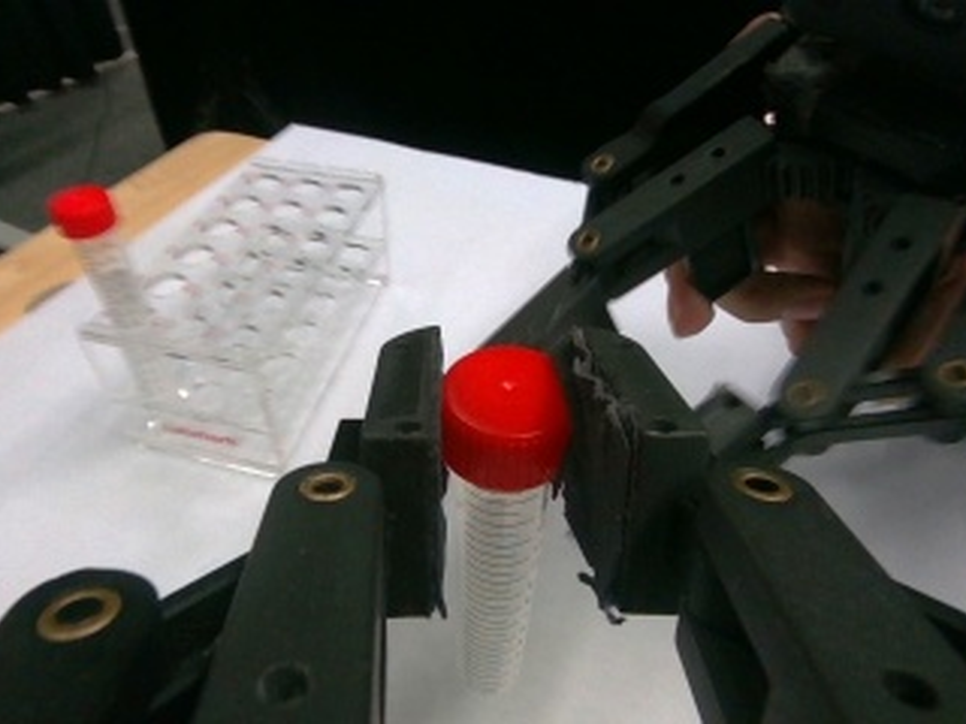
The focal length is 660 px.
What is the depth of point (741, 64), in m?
0.156
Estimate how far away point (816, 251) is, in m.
0.167
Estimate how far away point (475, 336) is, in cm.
37.0
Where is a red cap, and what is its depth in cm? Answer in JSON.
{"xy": [83, 209], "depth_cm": 23.0}
